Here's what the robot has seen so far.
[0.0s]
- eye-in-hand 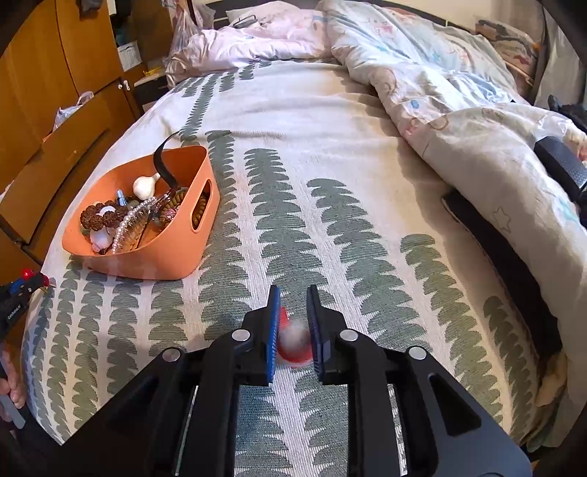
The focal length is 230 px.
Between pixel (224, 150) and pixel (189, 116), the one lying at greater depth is pixel (189, 116).
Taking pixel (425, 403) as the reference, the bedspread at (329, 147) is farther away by 26.8 cm.
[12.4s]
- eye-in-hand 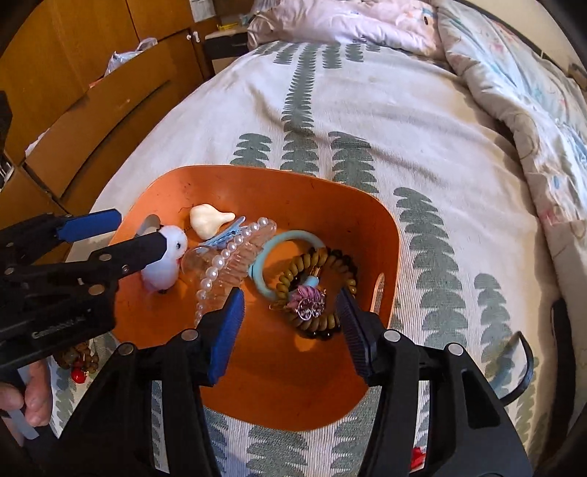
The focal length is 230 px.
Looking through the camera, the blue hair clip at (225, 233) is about 20.2 cm away.
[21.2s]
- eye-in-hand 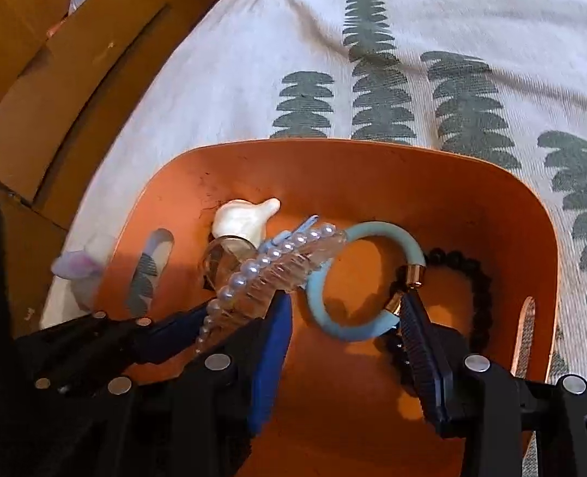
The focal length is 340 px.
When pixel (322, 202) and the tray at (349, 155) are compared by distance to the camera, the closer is the tray at (349, 155).
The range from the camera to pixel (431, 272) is 16.1 cm.
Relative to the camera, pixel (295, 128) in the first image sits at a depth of 34.8 cm.
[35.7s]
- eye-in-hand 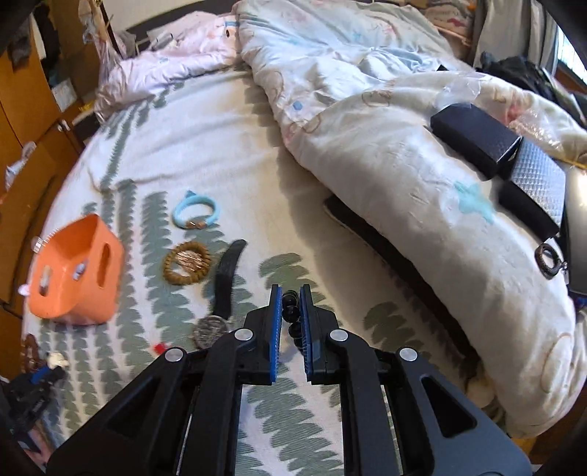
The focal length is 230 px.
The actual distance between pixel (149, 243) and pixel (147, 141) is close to 33.6 cm.
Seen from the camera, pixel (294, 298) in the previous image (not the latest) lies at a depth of 18.8 cm.
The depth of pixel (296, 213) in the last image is 28.4 cm.
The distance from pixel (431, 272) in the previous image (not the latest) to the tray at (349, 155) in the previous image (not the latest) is 7.4 cm.
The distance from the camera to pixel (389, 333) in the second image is 7.4 cm.
